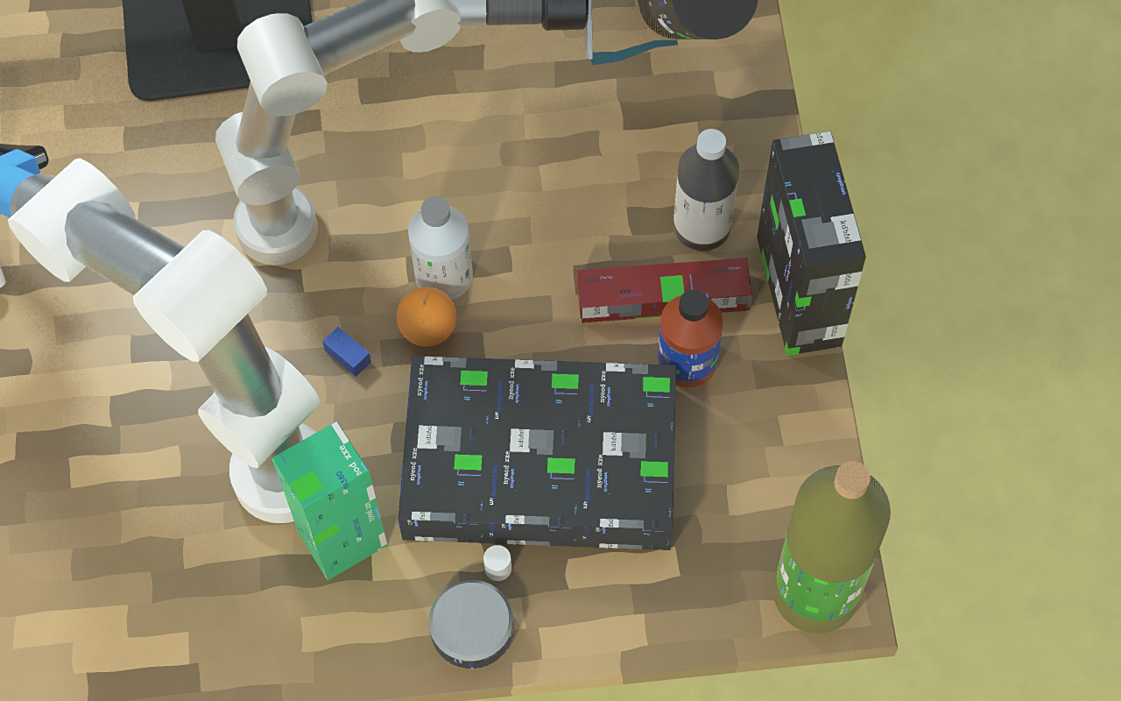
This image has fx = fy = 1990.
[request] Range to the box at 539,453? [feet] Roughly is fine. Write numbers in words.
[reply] Seven feet.
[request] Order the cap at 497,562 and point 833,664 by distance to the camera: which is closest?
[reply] The cap at 497,562.
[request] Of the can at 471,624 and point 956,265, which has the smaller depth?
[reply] The can at 471,624.
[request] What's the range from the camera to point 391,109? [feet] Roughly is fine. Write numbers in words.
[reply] Eight feet.
